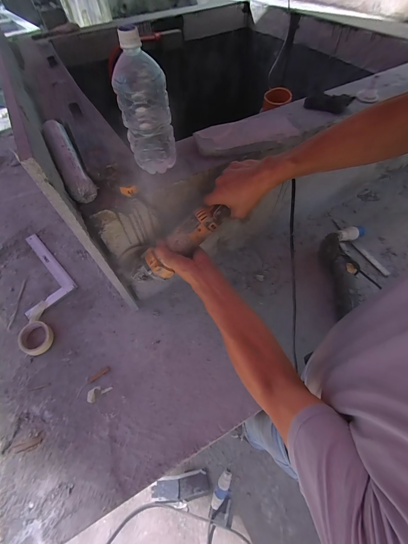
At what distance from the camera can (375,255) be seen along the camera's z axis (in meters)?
0.814

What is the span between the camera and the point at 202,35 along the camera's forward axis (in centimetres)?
157.7

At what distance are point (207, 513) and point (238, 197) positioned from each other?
55.78 inches

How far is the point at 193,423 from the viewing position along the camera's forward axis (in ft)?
1.874

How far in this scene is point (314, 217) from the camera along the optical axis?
91.2cm

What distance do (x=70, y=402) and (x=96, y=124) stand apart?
0.713 meters

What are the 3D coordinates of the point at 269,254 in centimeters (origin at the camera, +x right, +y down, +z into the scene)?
(23.6, -6.2, 83.2)

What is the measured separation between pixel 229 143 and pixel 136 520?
1.718 metres

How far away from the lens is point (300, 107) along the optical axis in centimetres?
62.1

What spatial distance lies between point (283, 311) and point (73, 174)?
64.4cm

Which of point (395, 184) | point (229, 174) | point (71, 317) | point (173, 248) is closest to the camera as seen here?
point (229, 174)

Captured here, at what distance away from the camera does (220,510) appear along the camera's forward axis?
1041 mm

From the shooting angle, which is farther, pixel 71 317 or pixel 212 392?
pixel 71 317

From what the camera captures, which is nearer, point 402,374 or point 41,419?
point 402,374

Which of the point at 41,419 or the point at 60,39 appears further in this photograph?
the point at 60,39

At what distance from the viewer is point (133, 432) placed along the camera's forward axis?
1.856 ft

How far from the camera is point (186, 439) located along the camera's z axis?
0.556 m

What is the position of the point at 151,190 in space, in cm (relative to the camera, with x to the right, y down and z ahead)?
(-11.0, -17.1, 48.5)

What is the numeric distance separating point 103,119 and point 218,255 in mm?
497

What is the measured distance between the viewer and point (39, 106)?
71.2 centimetres

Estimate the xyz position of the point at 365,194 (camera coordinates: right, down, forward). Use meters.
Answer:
(0.705, -0.339, 1.003)

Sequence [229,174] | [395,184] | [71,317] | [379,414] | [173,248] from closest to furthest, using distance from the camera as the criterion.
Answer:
1. [379,414]
2. [229,174]
3. [173,248]
4. [71,317]
5. [395,184]

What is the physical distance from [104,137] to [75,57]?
4.412 ft
